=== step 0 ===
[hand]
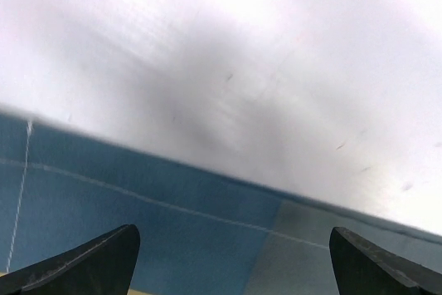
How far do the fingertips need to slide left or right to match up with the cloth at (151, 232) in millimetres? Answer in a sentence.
The left/right displacement of the cloth at (151, 232) relative to the tool tip is 45 mm to the left.
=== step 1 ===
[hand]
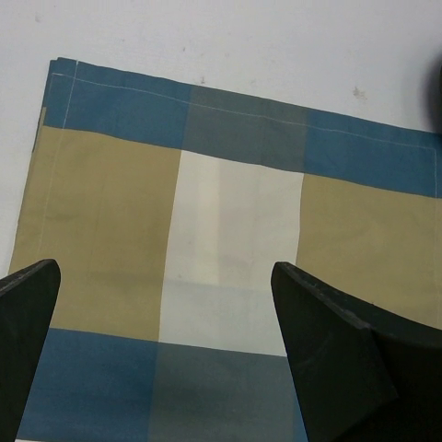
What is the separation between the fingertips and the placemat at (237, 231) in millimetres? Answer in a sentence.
The gap between the jaw tips and the placemat at (237, 231) is about 221 mm.
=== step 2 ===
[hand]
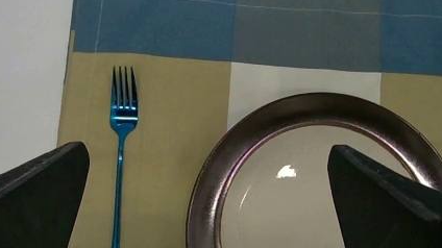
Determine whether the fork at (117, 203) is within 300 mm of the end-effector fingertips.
Yes.
